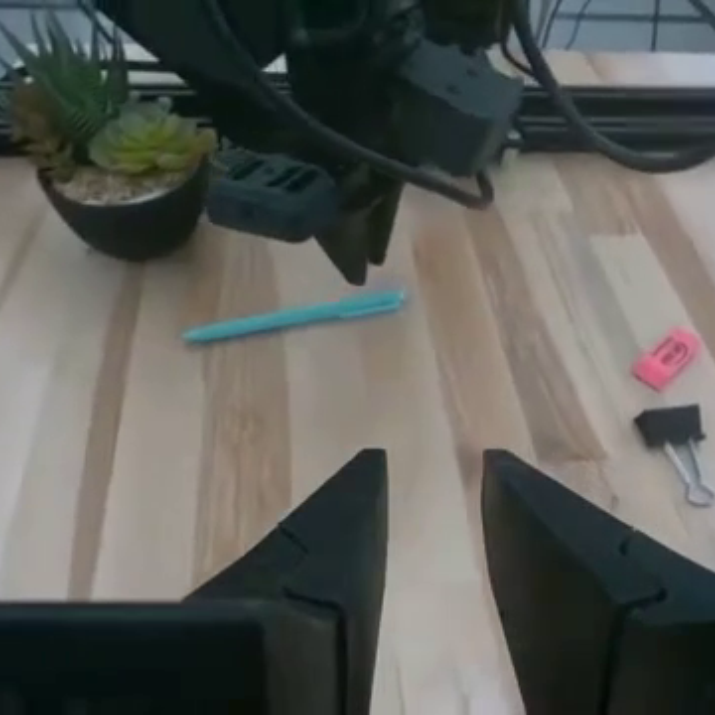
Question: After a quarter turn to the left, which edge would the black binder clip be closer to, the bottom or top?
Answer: top

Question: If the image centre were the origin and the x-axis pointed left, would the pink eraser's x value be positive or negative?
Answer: negative

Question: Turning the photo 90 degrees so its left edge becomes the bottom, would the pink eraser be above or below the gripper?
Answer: above

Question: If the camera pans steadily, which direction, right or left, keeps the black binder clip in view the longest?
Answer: right

